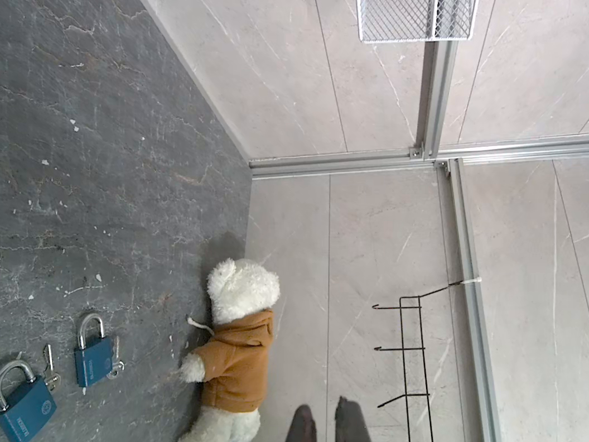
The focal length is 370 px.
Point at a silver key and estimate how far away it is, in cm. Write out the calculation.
Location: (53, 377)
Edge pixels: (45, 347), (55, 387)
Size in pixels = √((55 − 45)² + (387 − 347)²) = 41 px
Real size ≈ 3.7 cm
Distance from the camera = focal length × real size ÷ size in pixels = 370 × 3.7 ÷ 41 = 33.4 cm
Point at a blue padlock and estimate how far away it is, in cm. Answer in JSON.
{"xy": [23, 414], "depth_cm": 29.9}
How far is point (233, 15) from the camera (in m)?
0.56
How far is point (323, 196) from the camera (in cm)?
89.9
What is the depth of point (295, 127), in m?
0.80
